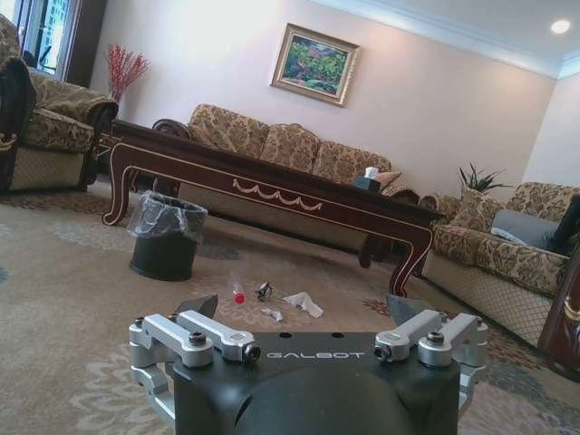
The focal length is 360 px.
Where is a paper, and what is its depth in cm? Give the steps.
Pixel: (303, 301)
Endpoints: (294, 295), (323, 312)
Apparent size = sqrt((323 - 294)^2 + (312 - 295)^2) = 34 px
Real size ≈ 12.6 cm
Distance = focal length * real size / apparent size = 360 * 12.6 / 34 = 133.4 cm
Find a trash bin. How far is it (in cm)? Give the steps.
Pixel: (166, 224)
Endpoints: (128, 228), (196, 247)
Apparent size = sqrt((196 - 128)^2 + (247 - 228)^2) = 71 px
Real size ≈ 24.1 cm
Distance = focal length * real size / apparent size = 360 * 24.1 / 71 = 122.2 cm
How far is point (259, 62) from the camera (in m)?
3.630
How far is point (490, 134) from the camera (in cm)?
379.4
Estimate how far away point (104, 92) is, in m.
3.545
